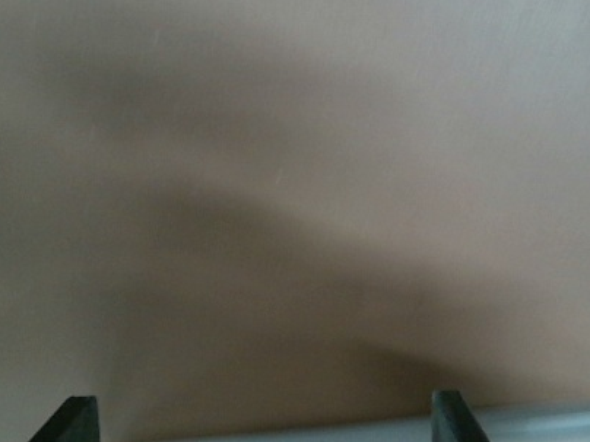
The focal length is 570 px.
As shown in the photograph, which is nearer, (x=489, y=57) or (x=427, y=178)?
(x=489, y=57)

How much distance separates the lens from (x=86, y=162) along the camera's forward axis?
0.249 metres

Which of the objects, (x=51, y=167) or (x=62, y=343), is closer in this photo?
(x=51, y=167)

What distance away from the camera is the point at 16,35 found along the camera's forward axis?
230mm

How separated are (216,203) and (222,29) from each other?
0.075 metres

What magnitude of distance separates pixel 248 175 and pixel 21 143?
10.1 cm

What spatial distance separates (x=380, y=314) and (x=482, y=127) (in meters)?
0.098

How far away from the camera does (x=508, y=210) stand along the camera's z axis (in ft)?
0.798

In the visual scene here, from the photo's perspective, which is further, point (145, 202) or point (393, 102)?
point (145, 202)

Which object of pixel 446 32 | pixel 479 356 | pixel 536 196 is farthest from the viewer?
pixel 479 356

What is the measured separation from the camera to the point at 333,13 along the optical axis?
0.715 ft

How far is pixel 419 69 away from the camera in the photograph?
223 millimetres

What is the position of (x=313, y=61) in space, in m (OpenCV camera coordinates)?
(0.007, -0.064, 0.225)

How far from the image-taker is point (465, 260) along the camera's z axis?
254 mm

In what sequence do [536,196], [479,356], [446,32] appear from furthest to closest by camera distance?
[479,356] → [536,196] → [446,32]

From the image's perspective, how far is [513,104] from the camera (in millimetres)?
226

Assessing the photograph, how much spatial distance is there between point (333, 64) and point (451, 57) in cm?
4.7

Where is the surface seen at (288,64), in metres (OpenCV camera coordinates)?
(-0.003, -0.063, 0.227)

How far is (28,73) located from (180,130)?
6.8 centimetres

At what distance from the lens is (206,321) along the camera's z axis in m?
0.276

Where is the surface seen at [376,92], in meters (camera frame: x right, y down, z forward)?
(0.033, -0.053, 0.228)

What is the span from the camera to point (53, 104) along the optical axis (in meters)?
0.240

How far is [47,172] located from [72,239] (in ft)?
0.109
